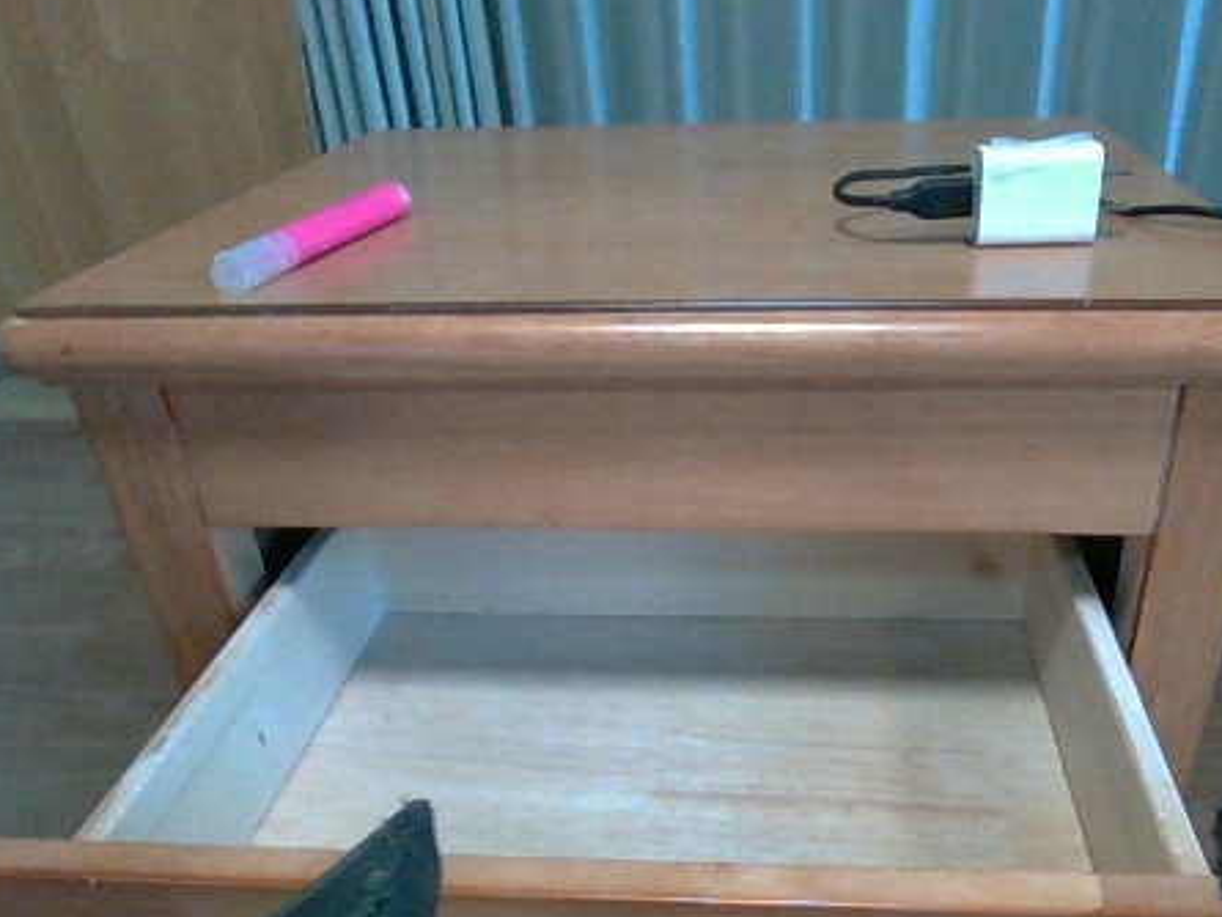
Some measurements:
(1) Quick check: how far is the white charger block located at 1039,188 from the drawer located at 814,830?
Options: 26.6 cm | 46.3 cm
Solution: 26.6 cm
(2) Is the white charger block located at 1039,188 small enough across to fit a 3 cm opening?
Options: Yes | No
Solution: No
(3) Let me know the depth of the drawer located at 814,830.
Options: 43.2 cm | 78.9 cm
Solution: 43.2 cm
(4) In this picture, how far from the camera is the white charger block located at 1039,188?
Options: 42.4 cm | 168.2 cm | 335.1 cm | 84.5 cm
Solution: 42.4 cm
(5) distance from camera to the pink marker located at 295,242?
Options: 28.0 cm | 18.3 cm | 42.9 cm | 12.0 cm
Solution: 42.9 cm
